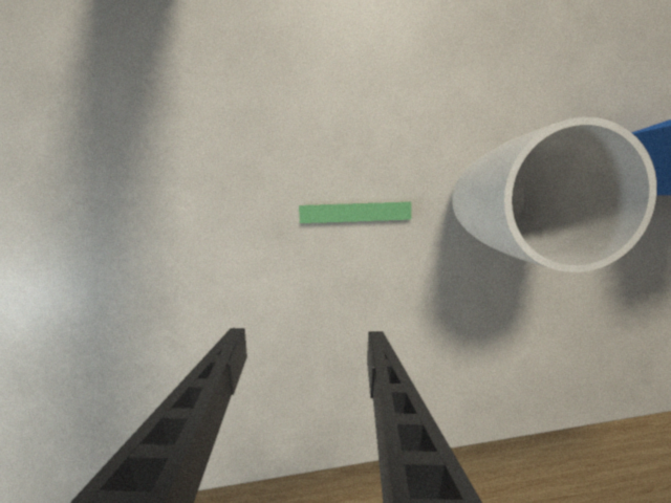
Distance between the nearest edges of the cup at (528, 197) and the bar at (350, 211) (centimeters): 4
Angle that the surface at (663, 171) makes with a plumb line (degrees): 0
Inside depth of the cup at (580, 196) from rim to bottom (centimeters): 13
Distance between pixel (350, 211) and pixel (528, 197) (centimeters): 16
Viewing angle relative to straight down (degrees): 7
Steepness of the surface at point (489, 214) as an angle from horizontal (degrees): 89
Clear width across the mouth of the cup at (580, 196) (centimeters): 8
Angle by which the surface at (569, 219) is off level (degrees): 86
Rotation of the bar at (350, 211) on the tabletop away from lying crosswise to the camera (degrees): 2
